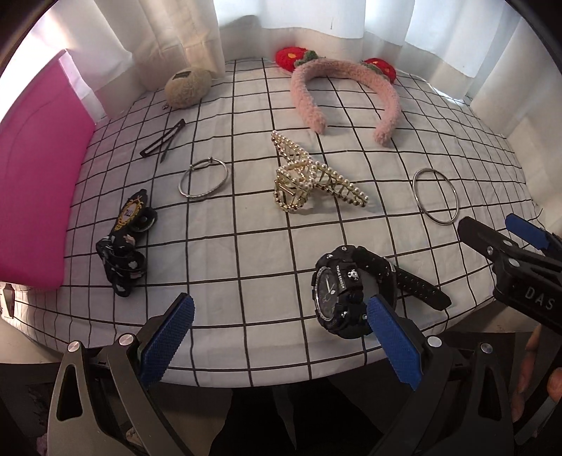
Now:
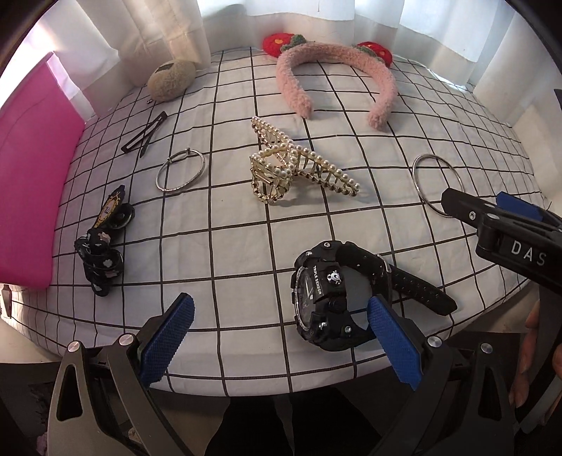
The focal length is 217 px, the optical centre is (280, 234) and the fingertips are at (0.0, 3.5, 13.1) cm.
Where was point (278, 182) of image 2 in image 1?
[301, 193]
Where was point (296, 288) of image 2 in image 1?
[316, 286]
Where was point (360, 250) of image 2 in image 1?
[369, 253]
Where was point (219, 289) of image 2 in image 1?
[244, 289]
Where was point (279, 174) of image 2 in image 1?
[303, 187]
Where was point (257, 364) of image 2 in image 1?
[280, 355]
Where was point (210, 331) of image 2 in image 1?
[237, 326]
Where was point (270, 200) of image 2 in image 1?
[291, 208]
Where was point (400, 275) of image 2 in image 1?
[402, 275]
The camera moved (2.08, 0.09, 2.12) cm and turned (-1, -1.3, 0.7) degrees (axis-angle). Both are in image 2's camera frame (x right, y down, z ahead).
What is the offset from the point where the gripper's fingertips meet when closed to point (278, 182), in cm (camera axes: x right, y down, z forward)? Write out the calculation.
Same point in image 1: (301, 193)
Lens distortion: small
Without the rotation = (301, 193) rotated by (1, 1.3, -0.7) degrees = (306, 189)
Shift in x = 306 - 278 = 28 px
Pixels from centre = 306 - 280 = 26 px
Depth = (focal length · move right - pixels from centre · move ahead) / shift = (217 · 2.08 - 26 · 2.12) / 28 = (451.36 - 55.12) / 28 = 396.24 / 28 = 14.2 cm
Right of the camera = (x - centre x) · depth / focal length = (278 - 280) · 14.2 / 217 = -0.1 cm
Down from the camera = (y - centre y) · depth / focal length = (182 - 234) · 14.2 / 217 = -3.4 cm
From the fingertips = (right, down, depth) - fingertips = (-0.1, -3.4, 14.2) - (0.0, 3.5, 13.1) = (-0.1, -6.9, 1.1) cm
Would closing now pinch that exact spot? no
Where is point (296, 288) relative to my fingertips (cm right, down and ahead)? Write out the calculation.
Same point in image 1: (316, 286)
Lens distortion: small
Without the rotation = (316, 286) rotated by (1, 1.3, -0.7) degrees = (322, 282)
Shift in x = 322 - 296 = 26 px
Pixels from centre = 322 - 280 = 42 px
Depth = (focal length · move right - pixels from centre · move ahead) / shift = (217 · 2.08 - 42 · 2.12) / 26 = (451.36 - 89.04) / 26 = 362.32 / 26 = 13.9 cm
Right of the camera ≈ 1.1 cm
Down from the camera ≈ 3.6 cm
From the fingertips = (right, down, depth) - fingertips = (1.1, 3.6, 13.9) - (0.0, 3.5, 13.1) = (1.1, 0.1, 0.8) cm
Would closing now pinch that exact spot? maybe
